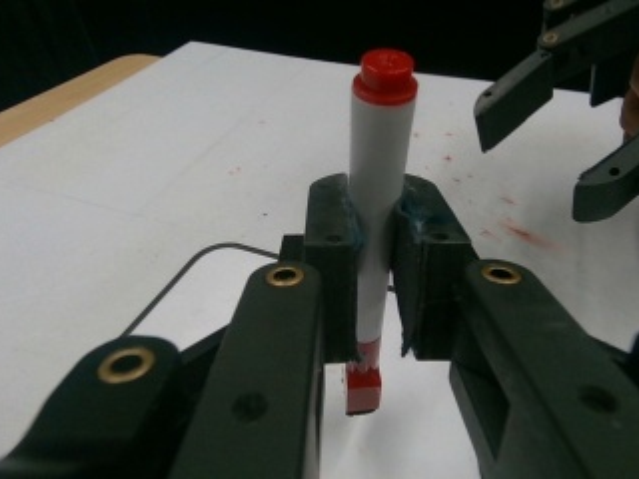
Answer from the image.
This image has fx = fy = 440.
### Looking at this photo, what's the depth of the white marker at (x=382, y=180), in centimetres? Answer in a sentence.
Relative to the camera, the white marker at (x=382, y=180) sits at a depth of 9.2 centimetres.

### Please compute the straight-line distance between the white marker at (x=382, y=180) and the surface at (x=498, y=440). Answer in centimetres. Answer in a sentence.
The direct distance between the white marker at (x=382, y=180) and the surface at (x=498, y=440) works out to 5.3 centimetres.

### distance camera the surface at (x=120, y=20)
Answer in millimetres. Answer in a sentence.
From where the picture was taken, the surface at (x=120, y=20) is about 1113 millimetres away.

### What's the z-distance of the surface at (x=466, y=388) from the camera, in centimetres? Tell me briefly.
The surface at (x=466, y=388) sits 7.9 centimetres from the camera.

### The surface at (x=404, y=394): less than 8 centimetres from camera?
no

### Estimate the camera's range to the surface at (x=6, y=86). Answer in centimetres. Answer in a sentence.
From the viewpoint of this photo, the surface at (x=6, y=86) is 172.2 centimetres away.

